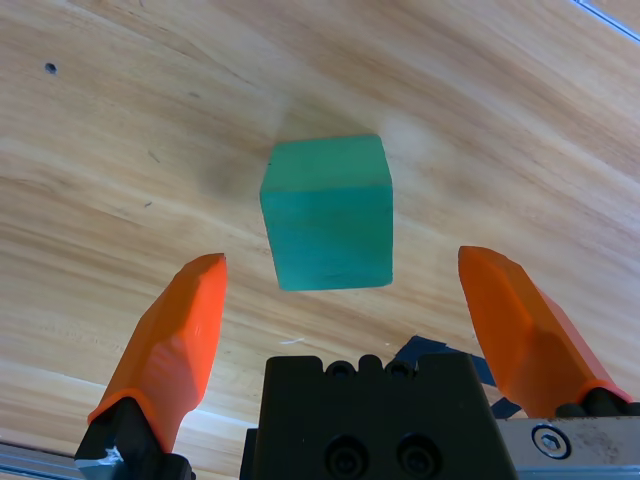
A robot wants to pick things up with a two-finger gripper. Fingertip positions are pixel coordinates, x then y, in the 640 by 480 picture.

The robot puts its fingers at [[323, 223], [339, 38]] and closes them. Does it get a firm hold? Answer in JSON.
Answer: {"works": false, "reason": "finger_hits_object"}

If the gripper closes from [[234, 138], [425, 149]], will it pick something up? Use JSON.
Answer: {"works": true}

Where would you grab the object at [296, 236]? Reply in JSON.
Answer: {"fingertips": [[251, 204], [414, 191]]}

